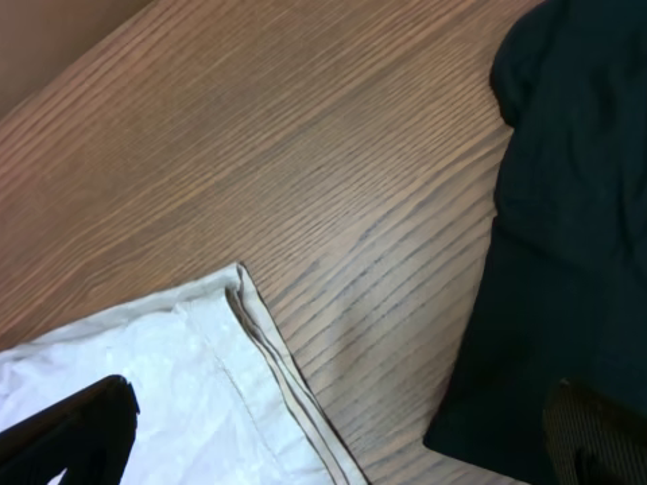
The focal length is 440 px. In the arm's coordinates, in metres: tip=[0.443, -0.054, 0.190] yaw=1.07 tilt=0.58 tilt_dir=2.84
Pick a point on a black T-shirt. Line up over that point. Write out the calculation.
Black T-shirt: at (627, 301)
Going straight down, the gripper lands at: (380, 334)
Offset right in the image ~ 0.149 m
Offset up in the image ~ 0.022 m
Image right, in the arm's axes = (cos(yaw), sin(yaw)) = (cos(1.07), sin(1.07)) = (0.480, 0.877)
Image up, in the arm's axes = (-sin(yaw), cos(yaw)) = (-0.877, 0.480)
Move = offset right * image right + offset up * image up = 0.149 * (0.480, 0.877) + 0.022 * (-0.877, 0.480) = (0.052, 0.141) m
Goal = tip + move = (0.443, -0.054) + (0.052, 0.141) = (0.495, 0.087) m
Distance to move = sqrt(0.052**2 + 0.141**2) = 0.150 m
Already lined up (within 0.02 m)? 0.150 >= 0.02, so no
